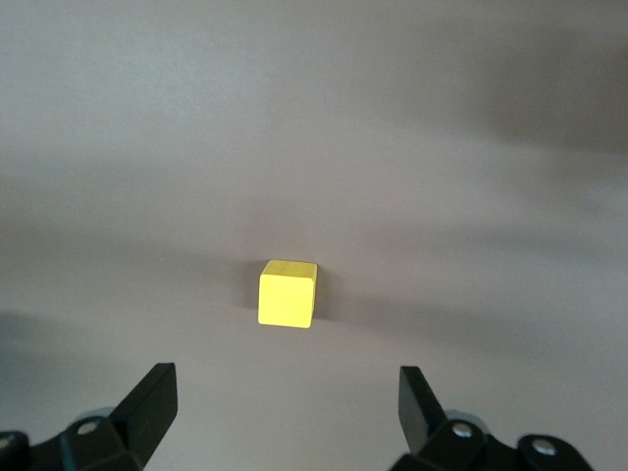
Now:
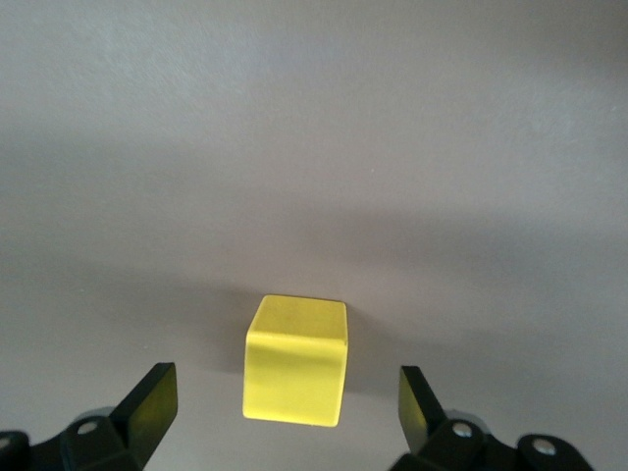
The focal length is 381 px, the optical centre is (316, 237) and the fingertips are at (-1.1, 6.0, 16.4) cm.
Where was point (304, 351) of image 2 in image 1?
[291, 283]
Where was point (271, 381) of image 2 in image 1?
[273, 301]
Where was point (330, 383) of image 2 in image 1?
[305, 300]
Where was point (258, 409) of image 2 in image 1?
[267, 317]
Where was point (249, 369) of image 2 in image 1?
[262, 294]
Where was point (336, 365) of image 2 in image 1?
[308, 290]
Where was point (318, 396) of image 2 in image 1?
[299, 308]
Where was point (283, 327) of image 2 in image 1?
[279, 272]
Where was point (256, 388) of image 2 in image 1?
[265, 305]
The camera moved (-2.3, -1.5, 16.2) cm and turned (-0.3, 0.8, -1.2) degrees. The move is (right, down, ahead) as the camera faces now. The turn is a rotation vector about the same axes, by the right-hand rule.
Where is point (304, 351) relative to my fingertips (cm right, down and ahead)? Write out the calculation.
Match in image 1: (291, 283)
Lens distortion: small
Without the rotation = (291, 283) rotated by (0.3, -0.8, 1.2) degrees = (285, 280)
Shift in y = 280 − 351 = -71 px
Pixels from centre = 280 − 237 = 43 px
Depth = (focal length × move down − pixels from centre × move ahead) / shift = (381 × (-1.5) − 43 × 16.2) / (-71) = (-571.5 − 696.6) / (-71) = -1268.1 / (-71) = 17.9 cm
Right of the camera = (x − centre x) × depth / focal length = (304 − 316) × 17.9 / 381 = -0.6 cm
Down from the camera = (y − centre y) × depth / focal length = (351 − 237) × 17.9 / 381 = 5.4 cm
From the fingertips = (right, down, depth) − fingertips = (-0.6, 5.4, 17.9) − (-1.1, 6.0, 16.4) = (0.5, -0.6, 1.5) cm
If I closed now, would that point be between the fingertips? no
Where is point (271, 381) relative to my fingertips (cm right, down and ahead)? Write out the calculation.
Match in image 1: (273, 301)
Lens distortion: small
Without the rotation = (273, 301) rotated by (0.3, -0.8, 1.2) degrees = (266, 298)
Shift in y = 298 − 381 = -83 px
Pixels from centre = 298 − 237 = 61 px
Depth = (focal length × move down − pixels from centre × move ahead) / shift = (381 × (-1.5) − 61 × 16.2) / (-83) = (-571.5 − 988.2) / (-83) = -1559.7 / (-83) = 18.8 cm
Right of the camera = (x − centre x) × depth / focal length = (271 − 316) × 18.8 / 381 = -2.2 cm
Down from the camera = (y − centre y) × depth / focal length = (381 − 237) × 18.8 / 381 = 7.1 cm
From the fingertips = (right, down, depth) − fingertips = (-2.2, 7.1, 18.8) − (-1.1, 6.0, 16.4) = (-1.1, 1.1, 2.4) cm
If I closed now, would that point be between the fingertips? no
